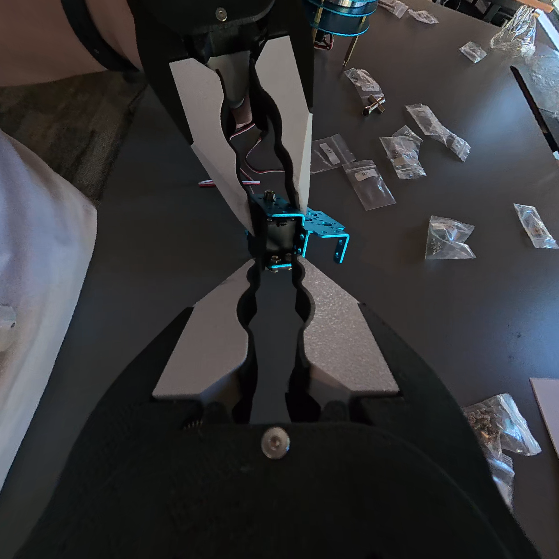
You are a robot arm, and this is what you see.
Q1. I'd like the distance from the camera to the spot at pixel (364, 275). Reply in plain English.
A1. The camera is separated from the spot at pixel (364, 275) by 8.6 inches.

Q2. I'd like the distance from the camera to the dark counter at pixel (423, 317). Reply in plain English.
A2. The camera is separated from the dark counter at pixel (423, 317) by 8.5 inches.

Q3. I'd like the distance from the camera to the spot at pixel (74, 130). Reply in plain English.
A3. The camera is separated from the spot at pixel (74, 130) by 54.0 inches.

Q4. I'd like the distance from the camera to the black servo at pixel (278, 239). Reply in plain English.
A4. The camera is separated from the black servo at pixel (278, 239) by 5.9 inches.

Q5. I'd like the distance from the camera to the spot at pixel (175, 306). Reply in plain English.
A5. The camera is separated from the spot at pixel (175, 306) by 6.8 inches.

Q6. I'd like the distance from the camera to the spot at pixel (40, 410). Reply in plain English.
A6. The camera is separated from the spot at pixel (40, 410) by 5.4 inches.

